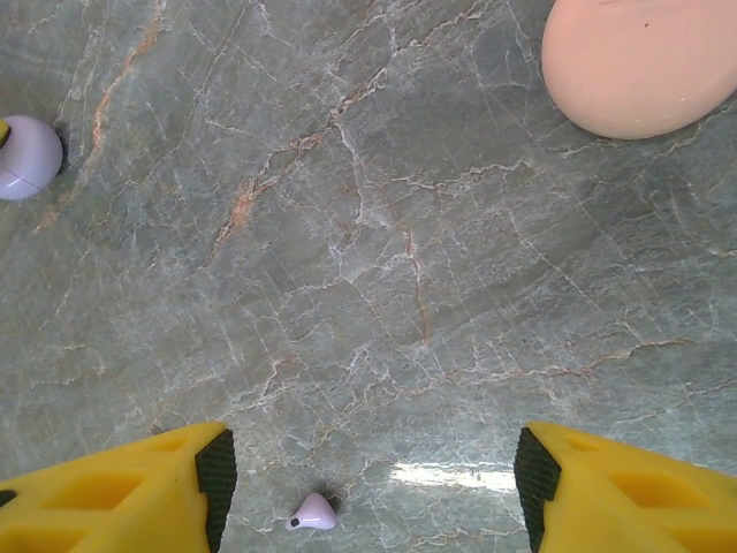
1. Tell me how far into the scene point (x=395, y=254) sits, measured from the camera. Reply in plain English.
Estimated at 6.7 in.
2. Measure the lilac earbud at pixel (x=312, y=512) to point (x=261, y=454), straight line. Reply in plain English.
Approximately 1.6 in.
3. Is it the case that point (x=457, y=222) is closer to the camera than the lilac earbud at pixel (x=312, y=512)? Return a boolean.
True
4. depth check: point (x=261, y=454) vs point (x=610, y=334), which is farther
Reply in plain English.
Point (x=261, y=454), by depth.
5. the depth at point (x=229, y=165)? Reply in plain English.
Around 8.0 in.
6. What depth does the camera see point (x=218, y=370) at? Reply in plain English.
Estimated at 8.9 in.
